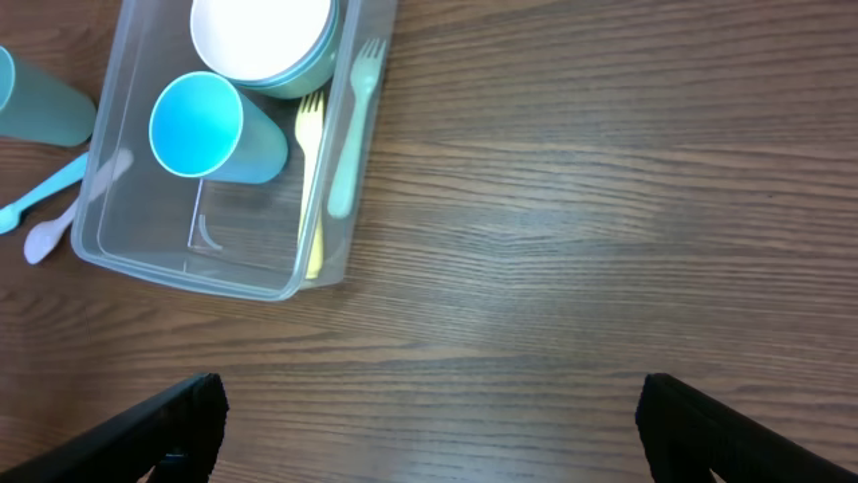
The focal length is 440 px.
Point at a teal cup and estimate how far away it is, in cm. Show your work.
Location: (46, 112)
Edges: (37, 142), (49, 74)
Apparent size = √((49 - 37)² + (142 - 74)²) = 69 px
Real size ≈ 6.4 cm
Depth = focal length · real size / apparent size = 440 · 6.4 / 69 = 40.8 cm
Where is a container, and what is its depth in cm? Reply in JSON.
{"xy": [197, 235], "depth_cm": 39.9}
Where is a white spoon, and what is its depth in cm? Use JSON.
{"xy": [46, 234], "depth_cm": 43.6}
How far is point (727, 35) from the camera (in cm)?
31.8
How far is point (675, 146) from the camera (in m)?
0.32
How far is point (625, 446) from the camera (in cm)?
30.5
